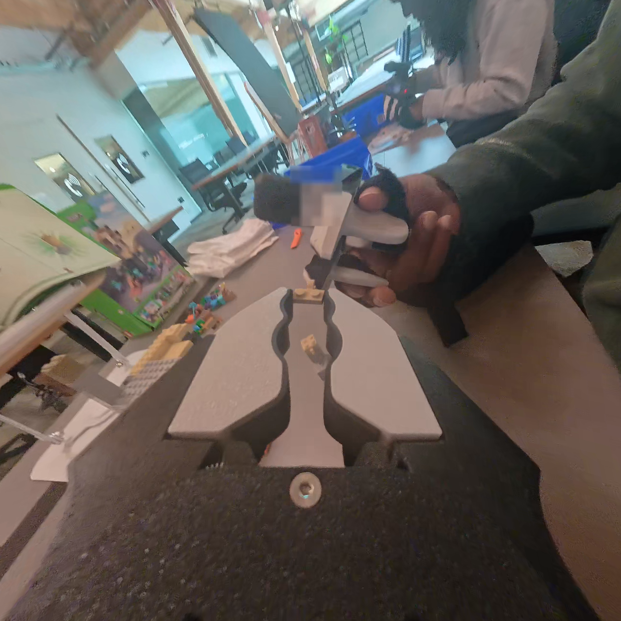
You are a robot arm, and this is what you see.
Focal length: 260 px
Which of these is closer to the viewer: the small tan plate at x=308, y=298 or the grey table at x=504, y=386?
the small tan plate
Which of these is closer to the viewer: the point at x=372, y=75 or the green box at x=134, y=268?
the green box at x=134, y=268
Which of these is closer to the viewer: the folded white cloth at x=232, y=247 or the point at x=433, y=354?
the point at x=433, y=354
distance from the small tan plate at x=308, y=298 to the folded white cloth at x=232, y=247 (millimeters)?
562 mm
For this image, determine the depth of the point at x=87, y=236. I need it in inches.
17 in
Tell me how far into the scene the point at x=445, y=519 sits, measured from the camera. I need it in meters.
0.05 m
